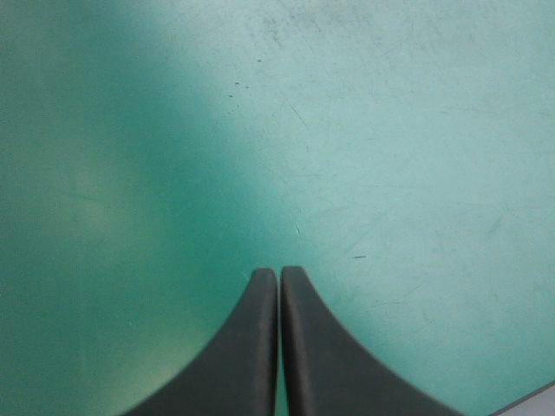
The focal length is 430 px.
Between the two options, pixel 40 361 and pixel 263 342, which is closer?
pixel 263 342

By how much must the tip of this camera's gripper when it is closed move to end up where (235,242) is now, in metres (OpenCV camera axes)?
(-0.033, 0.014, 0.227)

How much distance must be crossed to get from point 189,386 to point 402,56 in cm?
36.0

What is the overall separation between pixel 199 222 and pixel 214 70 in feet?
0.476

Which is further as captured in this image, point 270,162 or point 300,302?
point 270,162

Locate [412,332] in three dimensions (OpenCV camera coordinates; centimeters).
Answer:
(9.8, 10.3, 30.5)

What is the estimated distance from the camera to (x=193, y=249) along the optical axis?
13.80 inches

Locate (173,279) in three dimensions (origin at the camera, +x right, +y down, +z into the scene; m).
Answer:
(-0.081, 0.075, 0.346)

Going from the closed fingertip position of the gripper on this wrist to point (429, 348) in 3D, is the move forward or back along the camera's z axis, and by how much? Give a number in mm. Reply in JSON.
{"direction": "forward", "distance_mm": 180}

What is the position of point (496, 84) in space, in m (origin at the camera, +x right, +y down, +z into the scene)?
(0.180, -0.083, 0.350)

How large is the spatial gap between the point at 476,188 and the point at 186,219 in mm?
230

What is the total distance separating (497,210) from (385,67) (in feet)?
0.487

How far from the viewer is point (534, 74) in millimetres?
347

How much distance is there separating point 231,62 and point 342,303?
23.6 cm

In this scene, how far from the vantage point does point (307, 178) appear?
35.3cm

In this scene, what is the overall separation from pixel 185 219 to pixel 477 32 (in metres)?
0.293

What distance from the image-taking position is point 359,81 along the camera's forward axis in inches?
14.64

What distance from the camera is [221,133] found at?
1.244 ft

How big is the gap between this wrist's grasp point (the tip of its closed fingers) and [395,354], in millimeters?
219

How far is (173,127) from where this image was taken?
0.389 m

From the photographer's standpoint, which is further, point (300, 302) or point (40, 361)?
point (40, 361)

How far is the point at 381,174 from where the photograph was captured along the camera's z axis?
343mm

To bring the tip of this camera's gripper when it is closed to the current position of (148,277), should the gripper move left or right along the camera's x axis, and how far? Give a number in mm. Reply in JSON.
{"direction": "left", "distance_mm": 103}

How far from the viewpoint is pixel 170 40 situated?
1.375 feet

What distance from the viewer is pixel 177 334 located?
332mm
